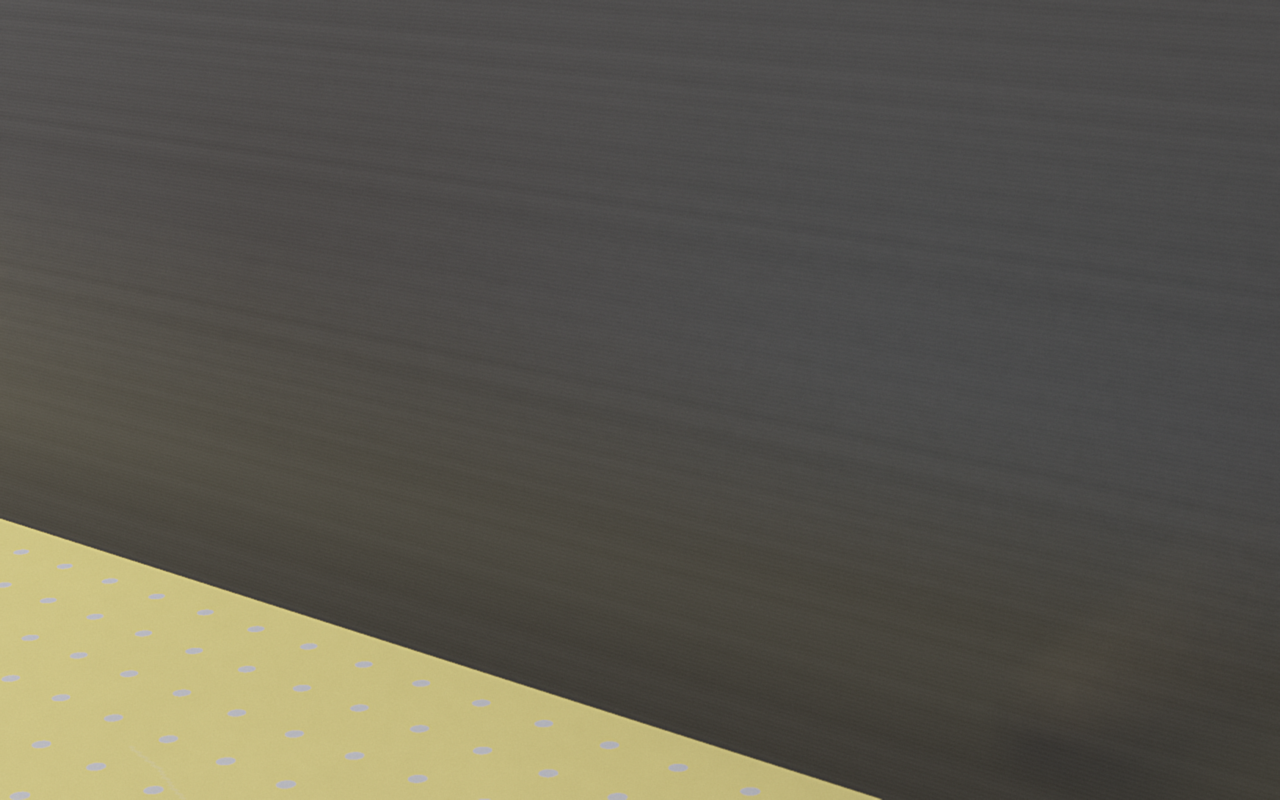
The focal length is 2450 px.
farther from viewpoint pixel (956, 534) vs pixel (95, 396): Pixel (95, 396)
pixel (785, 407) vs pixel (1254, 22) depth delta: 0.058 metres
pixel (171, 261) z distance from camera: 0.423 metres
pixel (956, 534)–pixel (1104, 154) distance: 0.056 metres
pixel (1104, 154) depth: 0.298 metres
